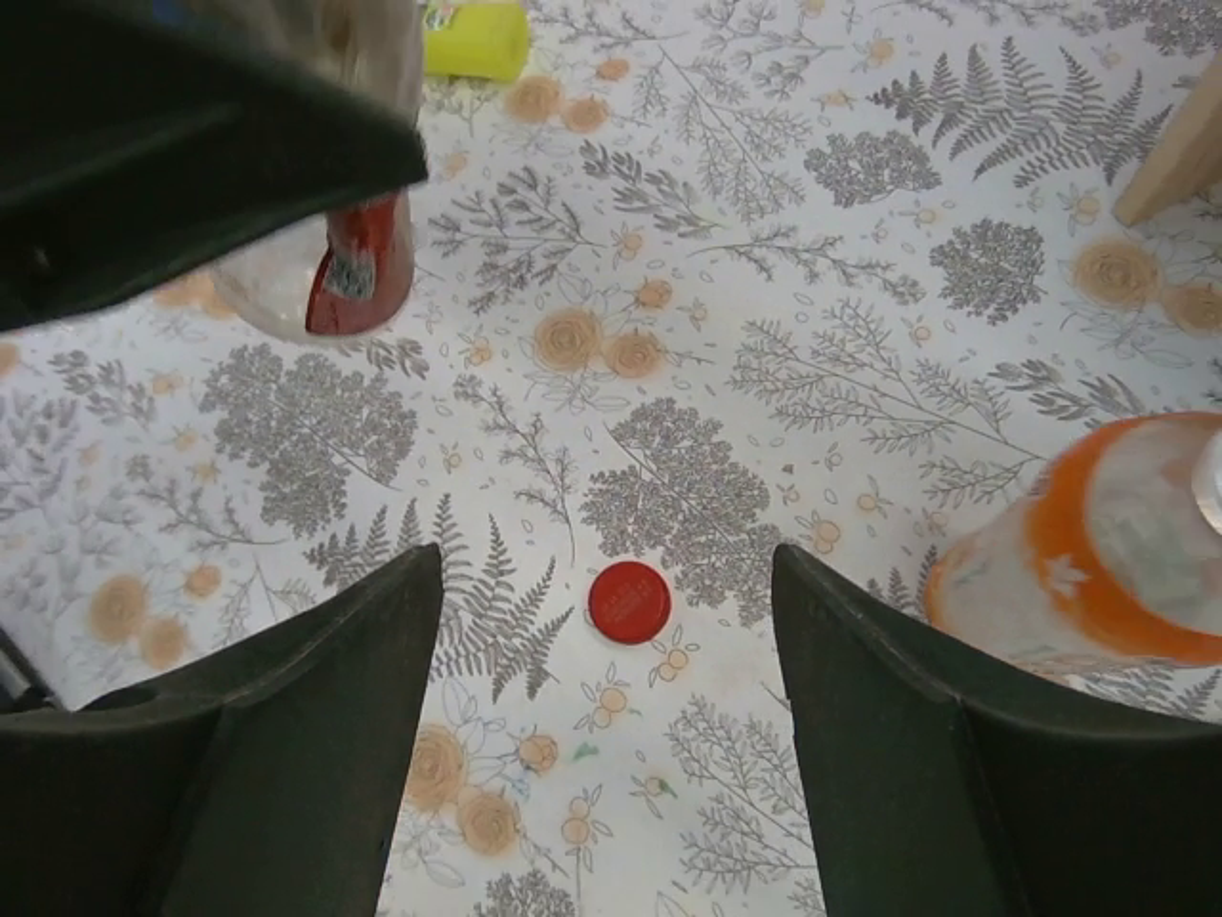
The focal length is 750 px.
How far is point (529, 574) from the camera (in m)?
0.388
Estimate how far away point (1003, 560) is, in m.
0.228
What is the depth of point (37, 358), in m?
0.504
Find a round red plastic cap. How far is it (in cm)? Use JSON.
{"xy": [631, 593], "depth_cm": 36.5}
